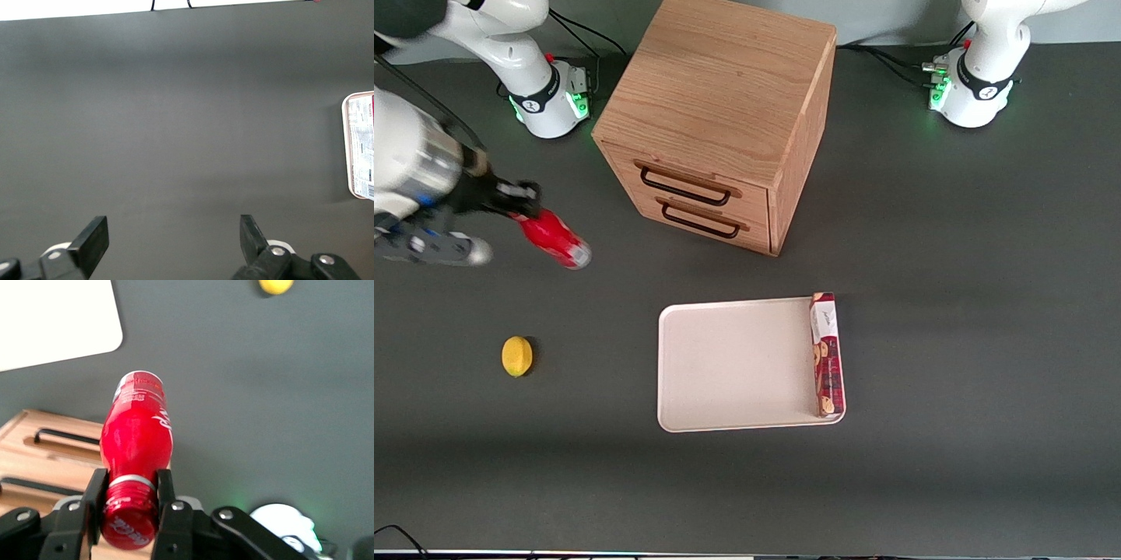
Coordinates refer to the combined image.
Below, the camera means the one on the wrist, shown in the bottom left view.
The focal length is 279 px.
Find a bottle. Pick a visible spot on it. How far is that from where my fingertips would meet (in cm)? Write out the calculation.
Where the fingertips would meet: at (129, 484), depth ≈ 15.5 cm
Bottle: at (137, 435), depth ≈ 16.1 cm
Ahead = object depth − fingertip depth = 16.1 − 15.5 = 0.6 cm
Right of the fingertips ≈ 0.4 cm
Down from the fingertips ≈ -2.6 cm
Straight-line distance = √(ahead² + right² + down²) = √(0.6² + 0.4² + (-2.6)²) = 2.7 cm
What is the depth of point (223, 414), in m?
0.619
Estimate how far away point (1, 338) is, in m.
0.571
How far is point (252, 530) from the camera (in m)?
0.091
